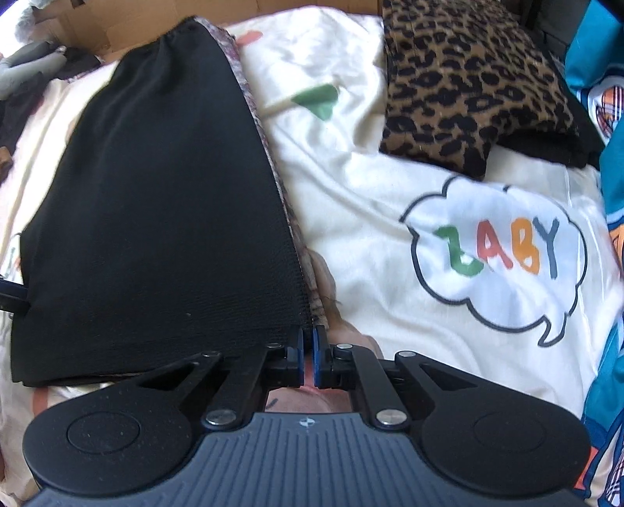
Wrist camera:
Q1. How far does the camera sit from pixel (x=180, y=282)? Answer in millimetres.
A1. 171 mm

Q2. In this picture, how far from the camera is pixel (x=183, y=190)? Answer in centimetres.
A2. 21.4 cm

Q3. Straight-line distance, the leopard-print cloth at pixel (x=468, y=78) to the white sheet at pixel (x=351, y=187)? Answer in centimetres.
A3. 15.3 cm

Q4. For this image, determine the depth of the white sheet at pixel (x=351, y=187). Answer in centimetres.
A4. 21.2 cm

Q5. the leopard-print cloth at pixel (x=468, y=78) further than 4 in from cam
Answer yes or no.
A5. yes

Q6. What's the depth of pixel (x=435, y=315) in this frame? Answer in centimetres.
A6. 17.2 cm

